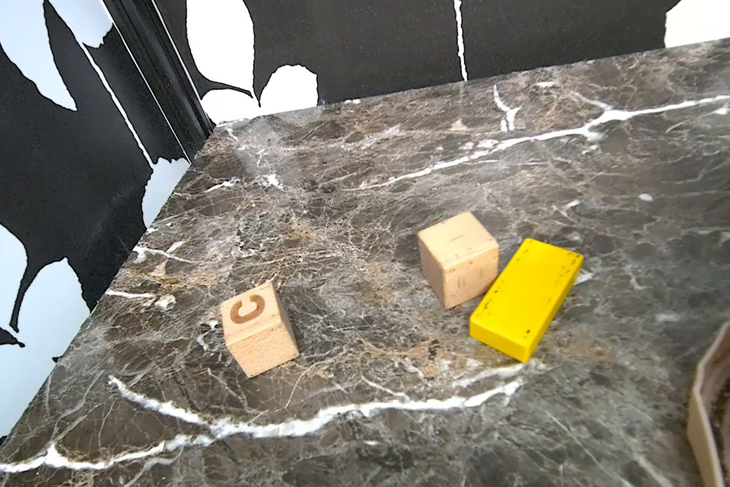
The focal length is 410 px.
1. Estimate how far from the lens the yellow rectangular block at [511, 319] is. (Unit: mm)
182 mm
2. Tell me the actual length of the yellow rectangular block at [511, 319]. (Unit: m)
0.058 m
